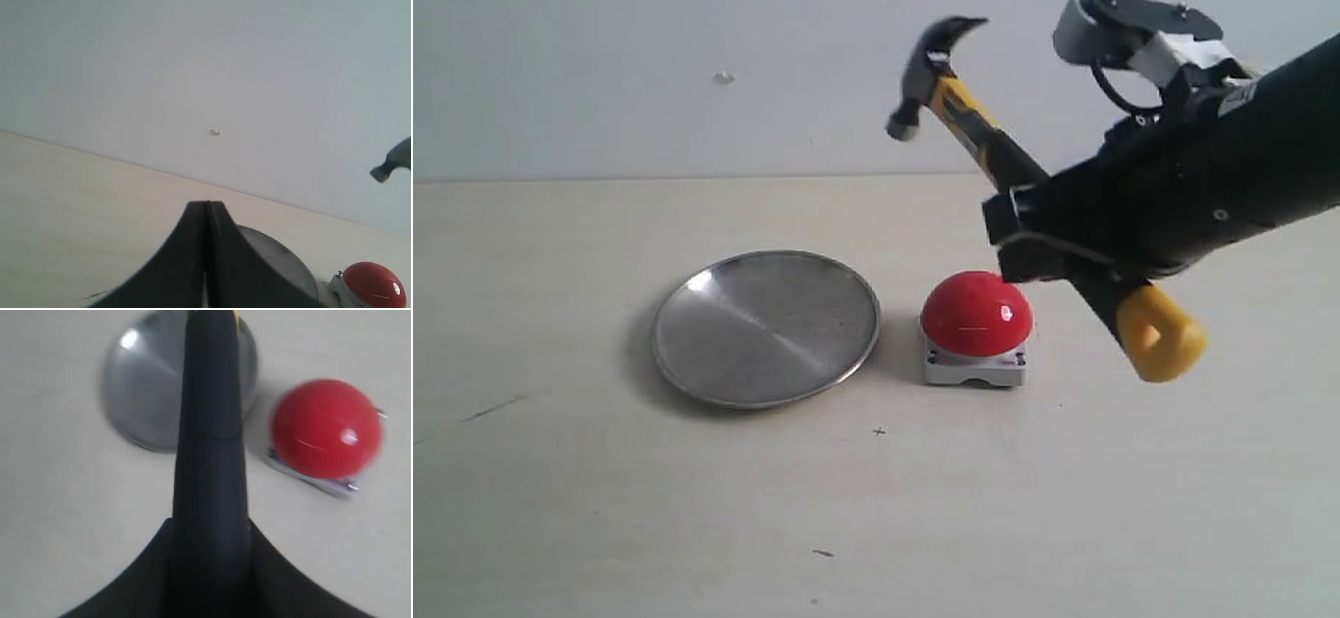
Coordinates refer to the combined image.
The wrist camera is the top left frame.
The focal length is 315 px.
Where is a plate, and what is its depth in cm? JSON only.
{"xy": [280, 263], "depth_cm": 52.9}
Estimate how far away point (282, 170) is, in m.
0.74
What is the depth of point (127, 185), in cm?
60.6
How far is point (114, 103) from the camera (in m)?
0.64
